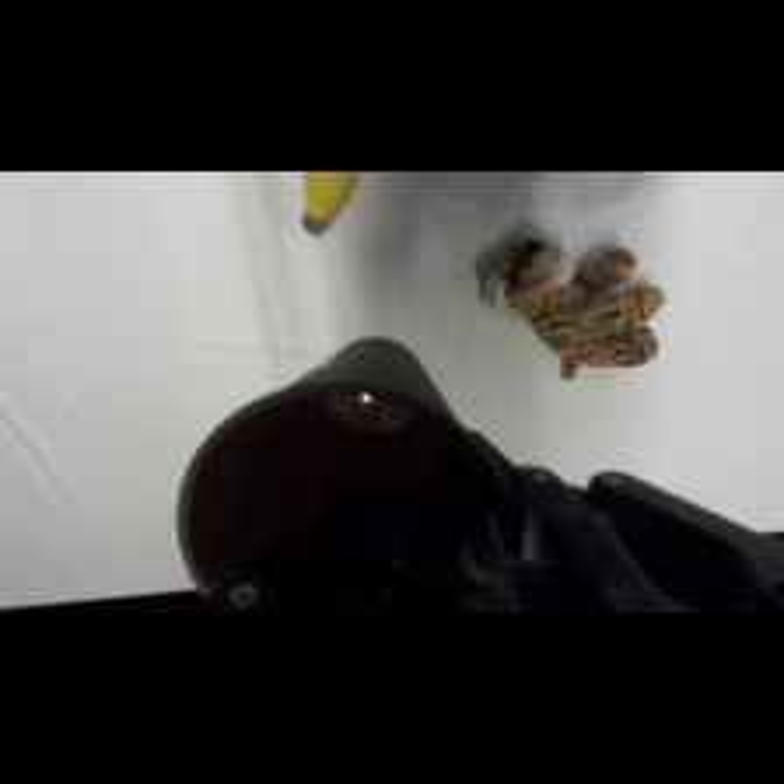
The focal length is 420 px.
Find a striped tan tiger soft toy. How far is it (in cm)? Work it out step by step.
Position in the image: (586, 323)
Endpoints: (518, 240), (645, 361)
Size in the image = sqrt((645 - 518)^2 + (361 - 240)^2) = 175 px
Physical size: about 13.1 cm
Distance = focal length * physical size / size in the image = 420 * 13.1 / 175 = 31.4 cm
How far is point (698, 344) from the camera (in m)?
0.385
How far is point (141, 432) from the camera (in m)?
0.440
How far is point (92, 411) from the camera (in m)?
0.432
